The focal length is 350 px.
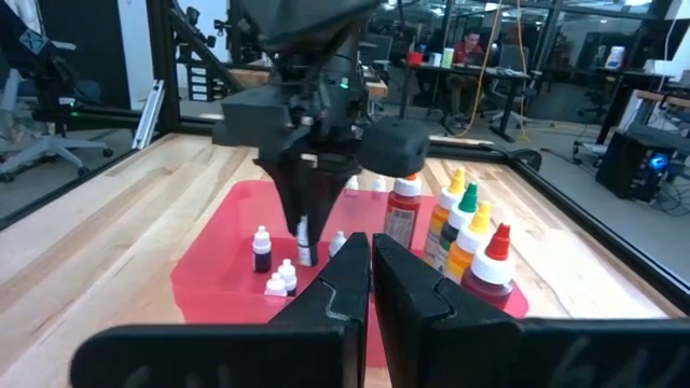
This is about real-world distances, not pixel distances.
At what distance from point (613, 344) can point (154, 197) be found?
0.525 meters

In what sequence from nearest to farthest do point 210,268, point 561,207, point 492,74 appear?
1. point 210,268
2. point 561,207
3. point 492,74

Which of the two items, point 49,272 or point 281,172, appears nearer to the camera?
point 281,172

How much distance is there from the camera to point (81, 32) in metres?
2.475

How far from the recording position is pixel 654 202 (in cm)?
287.9

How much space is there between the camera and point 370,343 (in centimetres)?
28.3

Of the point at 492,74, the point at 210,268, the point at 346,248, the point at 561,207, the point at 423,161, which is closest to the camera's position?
the point at 346,248

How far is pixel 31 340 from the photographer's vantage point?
0.259 metres

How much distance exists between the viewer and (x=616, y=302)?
0.367m

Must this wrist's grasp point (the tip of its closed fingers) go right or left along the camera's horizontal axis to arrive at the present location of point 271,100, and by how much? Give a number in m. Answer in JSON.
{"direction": "left", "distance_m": 0.056}

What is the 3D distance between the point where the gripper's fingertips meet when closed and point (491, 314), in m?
0.051

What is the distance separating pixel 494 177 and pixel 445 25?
3.286 meters

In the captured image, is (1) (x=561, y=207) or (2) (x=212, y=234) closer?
(2) (x=212, y=234)

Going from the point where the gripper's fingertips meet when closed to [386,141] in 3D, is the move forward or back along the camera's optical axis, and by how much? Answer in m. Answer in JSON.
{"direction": "forward", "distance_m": 0.131}

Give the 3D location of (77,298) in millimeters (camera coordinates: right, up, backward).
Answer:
(-229, -89, -300)

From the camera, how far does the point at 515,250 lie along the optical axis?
0.444 m

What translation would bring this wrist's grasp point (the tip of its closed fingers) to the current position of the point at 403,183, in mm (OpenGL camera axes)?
(50, 29, -247)

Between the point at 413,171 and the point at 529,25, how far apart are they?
4.157 m

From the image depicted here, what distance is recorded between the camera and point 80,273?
0.328 metres

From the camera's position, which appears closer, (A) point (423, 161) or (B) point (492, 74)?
(A) point (423, 161)

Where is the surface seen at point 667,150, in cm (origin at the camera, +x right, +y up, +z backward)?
(248.1, 33.6, -267.5)

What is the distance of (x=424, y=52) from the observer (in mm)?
3477

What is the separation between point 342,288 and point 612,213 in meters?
3.210

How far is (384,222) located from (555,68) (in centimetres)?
431.7

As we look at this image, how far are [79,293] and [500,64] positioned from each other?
4018 millimetres

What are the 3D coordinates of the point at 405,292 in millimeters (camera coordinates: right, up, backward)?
(12, -19, -70)

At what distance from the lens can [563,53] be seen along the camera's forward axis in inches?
146.67
